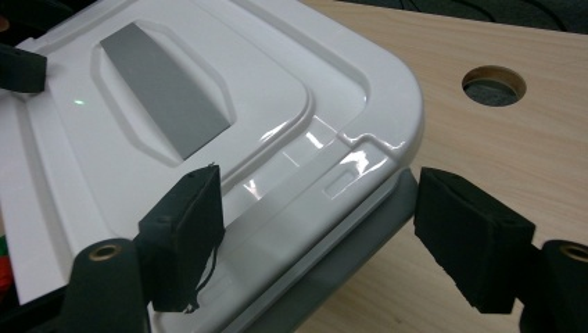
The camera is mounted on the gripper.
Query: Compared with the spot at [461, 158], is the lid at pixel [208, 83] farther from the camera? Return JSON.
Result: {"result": false}
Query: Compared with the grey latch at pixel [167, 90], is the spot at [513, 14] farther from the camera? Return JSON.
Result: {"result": true}
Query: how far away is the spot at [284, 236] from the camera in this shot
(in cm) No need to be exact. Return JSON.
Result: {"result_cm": 10}
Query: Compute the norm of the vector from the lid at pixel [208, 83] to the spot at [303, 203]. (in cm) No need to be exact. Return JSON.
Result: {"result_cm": 9}
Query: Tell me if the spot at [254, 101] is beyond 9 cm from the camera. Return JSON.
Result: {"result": true}
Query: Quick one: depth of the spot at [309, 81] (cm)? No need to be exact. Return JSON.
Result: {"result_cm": 14}
